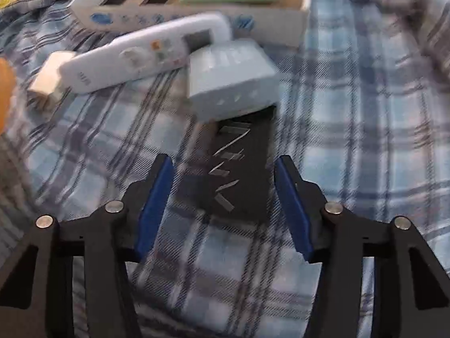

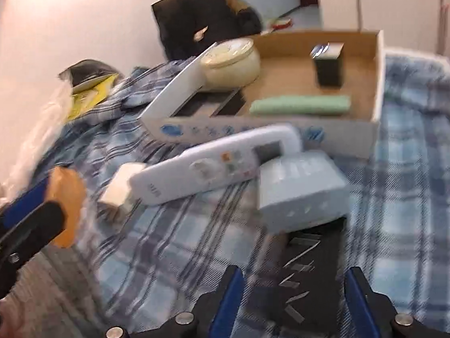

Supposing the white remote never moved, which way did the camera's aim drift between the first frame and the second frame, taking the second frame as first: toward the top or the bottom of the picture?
the bottom
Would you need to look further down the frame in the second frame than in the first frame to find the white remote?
yes
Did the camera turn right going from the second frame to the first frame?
yes
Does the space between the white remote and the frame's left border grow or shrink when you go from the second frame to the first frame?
shrink
